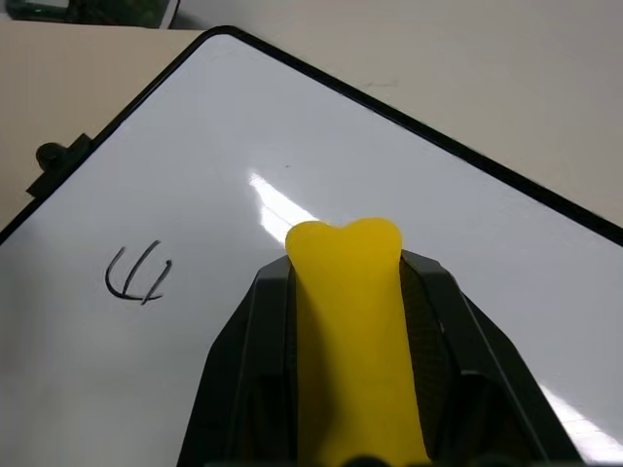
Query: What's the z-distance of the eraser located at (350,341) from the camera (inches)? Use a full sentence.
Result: Relative to the camera, the eraser located at (350,341) sits at a depth of 3.5 inches.
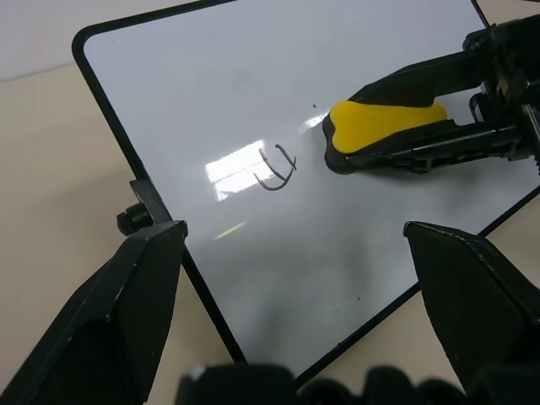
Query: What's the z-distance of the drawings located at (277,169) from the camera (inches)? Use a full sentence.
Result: Relative to the camera, the drawings located at (277,169) sits at a depth of 6.6 inches.
